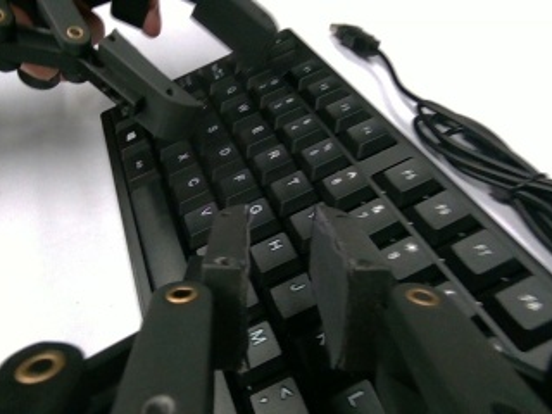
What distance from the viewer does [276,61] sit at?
215 mm

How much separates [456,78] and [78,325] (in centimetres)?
22.5

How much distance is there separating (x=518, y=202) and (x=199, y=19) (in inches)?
6.41

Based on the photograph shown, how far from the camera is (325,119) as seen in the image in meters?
0.180

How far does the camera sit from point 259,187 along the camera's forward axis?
0.166 metres

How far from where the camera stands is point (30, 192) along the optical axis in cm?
20.6

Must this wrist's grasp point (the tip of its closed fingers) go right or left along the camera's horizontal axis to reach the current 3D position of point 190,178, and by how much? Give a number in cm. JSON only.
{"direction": "left", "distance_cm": 3.8}

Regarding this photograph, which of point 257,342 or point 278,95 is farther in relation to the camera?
point 278,95

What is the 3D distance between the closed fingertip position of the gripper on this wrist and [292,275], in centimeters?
2.9

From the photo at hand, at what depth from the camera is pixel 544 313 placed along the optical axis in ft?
0.373

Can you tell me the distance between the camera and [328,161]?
6.31 inches

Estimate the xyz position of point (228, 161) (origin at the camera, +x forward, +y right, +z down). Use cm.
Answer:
(17.1, -2.2, -2.1)

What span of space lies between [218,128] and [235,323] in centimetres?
13.4

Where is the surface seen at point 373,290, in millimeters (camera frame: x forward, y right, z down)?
(72, 18, 16)

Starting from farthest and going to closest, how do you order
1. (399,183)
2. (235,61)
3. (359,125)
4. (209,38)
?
(209,38)
(235,61)
(359,125)
(399,183)

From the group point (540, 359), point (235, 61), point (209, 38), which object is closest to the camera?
point (540, 359)

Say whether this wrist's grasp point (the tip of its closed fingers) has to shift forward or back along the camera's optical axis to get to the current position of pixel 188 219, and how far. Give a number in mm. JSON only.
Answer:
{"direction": "forward", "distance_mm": 43}

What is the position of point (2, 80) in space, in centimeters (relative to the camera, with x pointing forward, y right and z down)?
(29.0, -22.6, -10.5)

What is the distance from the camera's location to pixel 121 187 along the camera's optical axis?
18.0cm

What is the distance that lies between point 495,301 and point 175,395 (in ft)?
0.352

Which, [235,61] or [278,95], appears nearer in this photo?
[278,95]

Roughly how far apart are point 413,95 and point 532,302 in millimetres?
111

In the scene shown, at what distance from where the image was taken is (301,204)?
15.4 cm

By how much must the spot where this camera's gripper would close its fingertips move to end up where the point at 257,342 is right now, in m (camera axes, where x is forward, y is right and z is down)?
(0.009, -0.005, 0.037)

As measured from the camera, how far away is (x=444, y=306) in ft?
0.218

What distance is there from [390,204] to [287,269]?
0.047m

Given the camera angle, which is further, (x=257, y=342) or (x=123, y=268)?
(x=123, y=268)
